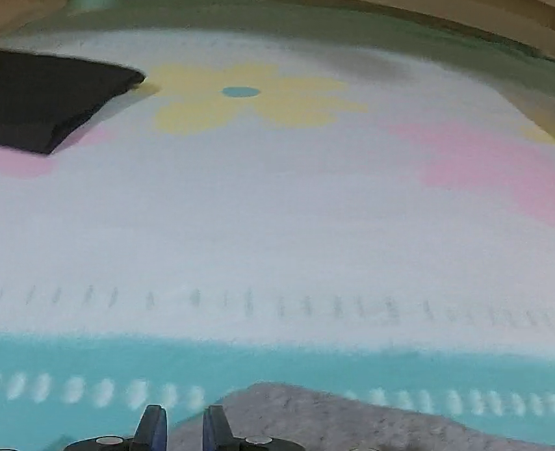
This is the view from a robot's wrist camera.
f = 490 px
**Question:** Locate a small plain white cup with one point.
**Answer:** I can't answer that: there isn't a small plain white cup in the photo.

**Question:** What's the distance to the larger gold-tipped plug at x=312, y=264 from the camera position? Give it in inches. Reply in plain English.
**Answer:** No larger gold-tipped plug in view, so I can't say.

